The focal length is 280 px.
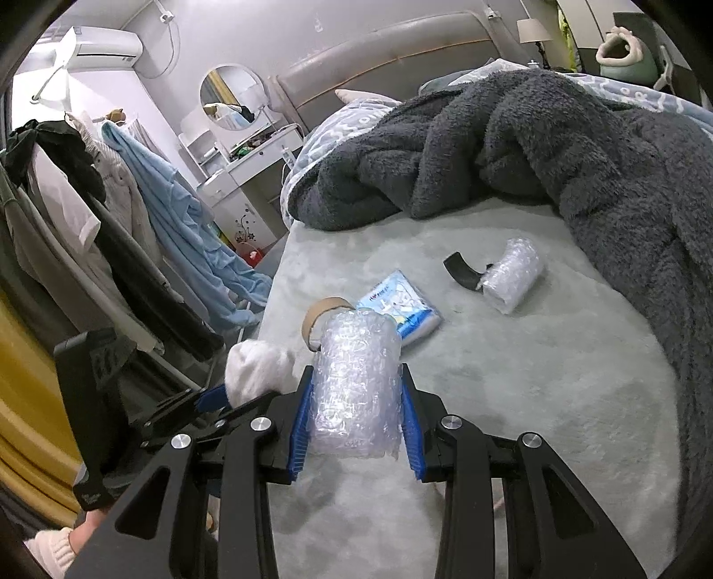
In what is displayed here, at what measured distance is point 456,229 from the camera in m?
0.308

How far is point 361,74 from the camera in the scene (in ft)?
3.987

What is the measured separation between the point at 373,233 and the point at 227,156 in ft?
5.610

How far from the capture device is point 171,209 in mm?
875

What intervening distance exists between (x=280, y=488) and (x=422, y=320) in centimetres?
18.1

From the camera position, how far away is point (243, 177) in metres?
1.436

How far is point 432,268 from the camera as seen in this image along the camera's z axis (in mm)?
280

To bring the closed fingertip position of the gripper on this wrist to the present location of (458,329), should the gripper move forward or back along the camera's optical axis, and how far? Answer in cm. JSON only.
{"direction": "forward", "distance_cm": 8.2}

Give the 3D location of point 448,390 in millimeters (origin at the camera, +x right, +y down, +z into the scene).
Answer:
(65, 64, 178)

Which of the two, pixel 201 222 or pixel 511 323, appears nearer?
pixel 511 323

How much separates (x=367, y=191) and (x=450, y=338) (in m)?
0.277

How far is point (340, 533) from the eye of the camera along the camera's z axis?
13.1 centimetres

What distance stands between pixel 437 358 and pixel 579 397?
4.46 inches

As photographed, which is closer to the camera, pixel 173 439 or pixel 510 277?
pixel 173 439

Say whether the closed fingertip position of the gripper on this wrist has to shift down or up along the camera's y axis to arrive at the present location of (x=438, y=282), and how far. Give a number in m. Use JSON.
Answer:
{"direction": "up", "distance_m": 0.054}

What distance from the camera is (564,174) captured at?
0.177 m

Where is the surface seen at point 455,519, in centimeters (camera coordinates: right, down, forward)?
(2.1, 4.7, 4.1)

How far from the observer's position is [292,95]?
129.1 centimetres

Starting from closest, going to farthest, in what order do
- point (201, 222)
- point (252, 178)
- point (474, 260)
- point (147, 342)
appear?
point (474, 260)
point (147, 342)
point (201, 222)
point (252, 178)

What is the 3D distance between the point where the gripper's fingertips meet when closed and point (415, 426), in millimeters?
54

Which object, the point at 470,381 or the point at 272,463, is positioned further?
the point at 470,381

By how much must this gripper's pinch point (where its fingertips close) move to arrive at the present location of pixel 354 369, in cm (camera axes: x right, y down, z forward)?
(-0.2, -0.9, -2.5)

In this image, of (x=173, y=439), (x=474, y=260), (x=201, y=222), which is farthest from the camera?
(x=201, y=222)

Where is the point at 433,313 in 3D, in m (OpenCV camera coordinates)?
(0.064, 0.011, 0.218)

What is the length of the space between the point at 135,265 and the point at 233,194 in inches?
44.40

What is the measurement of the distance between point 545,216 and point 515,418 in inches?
9.21

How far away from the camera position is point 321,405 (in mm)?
95
